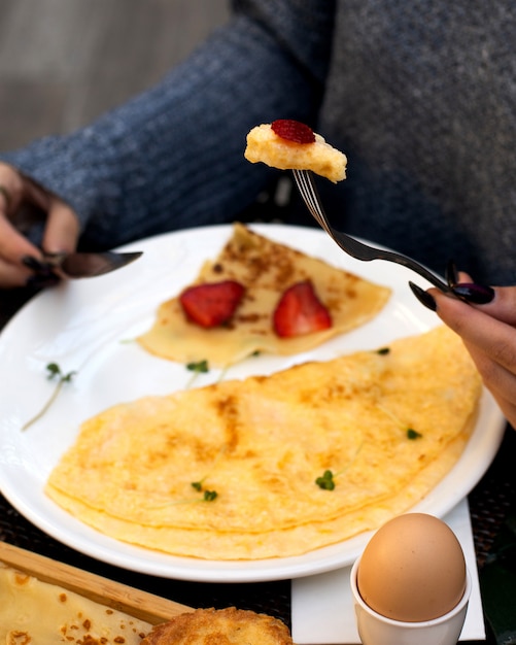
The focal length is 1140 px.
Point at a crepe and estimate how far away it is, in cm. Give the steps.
Pixel: (275, 453)
Edge pixels: (59, 503), (476, 404)
Apparent size = sqrt((476 - 59)^2 + (503 - 404)^2) = 429 px
True size: about 23.4 cm
Distance from the camera = focal length * true size / apparent size = 1140 * 23.4 / 429 = 62.2 cm
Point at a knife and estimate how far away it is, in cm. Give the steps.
Pixel: (89, 263)
Edge pixels: (43, 265), (141, 253)
Apparent size = sqrt((141 - 43)^2 + (265 - 253)^2) = 99 px
True size: about 6.0 cm
Distance from the camera = focal length * true size / apparent size = 1140 * 6.0 / 99 = 69.1 cm
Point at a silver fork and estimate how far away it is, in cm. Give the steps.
Pixel: (352, 242)
Edge pixels: (293, 170), (451, 292)
Apparent size = sqrt((451 - 293)^2 + (292 - 170)^2) = 200 px
True size: about 8.9 cm
Distance from the camera = focal length * true size / apparent size = 1140 * 8.9 / 200 = 50.7 cm
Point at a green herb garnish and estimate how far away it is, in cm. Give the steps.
Pixel: (55, 394)
Edge pixels: (26, 429), (61, 370)
Apparent size = sqrt((61 - 26)^2 + (429 - 370)^2) = 69 px
True size: about 4.0 cm
Distance from the camera = focal length * true size / apparent size = 1140 * 4.0 / 69 = 66.1 cm
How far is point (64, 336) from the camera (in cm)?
69.9
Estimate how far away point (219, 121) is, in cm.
83.1
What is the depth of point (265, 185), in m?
0.883
